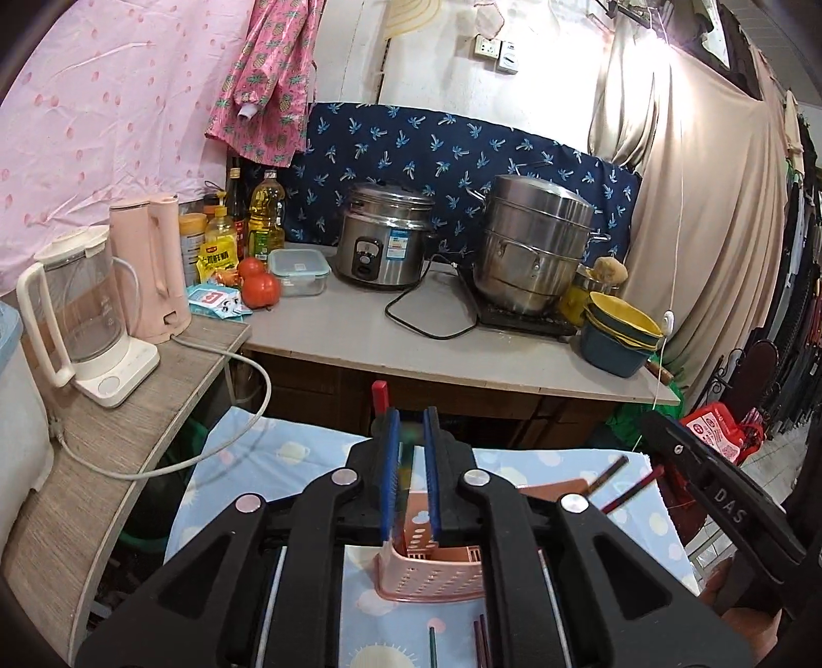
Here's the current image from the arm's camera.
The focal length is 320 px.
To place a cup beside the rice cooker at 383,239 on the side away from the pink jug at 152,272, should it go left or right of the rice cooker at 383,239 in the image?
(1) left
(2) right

2

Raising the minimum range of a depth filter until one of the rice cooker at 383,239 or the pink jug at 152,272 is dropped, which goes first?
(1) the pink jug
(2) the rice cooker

1

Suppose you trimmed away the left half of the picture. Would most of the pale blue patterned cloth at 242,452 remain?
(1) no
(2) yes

1

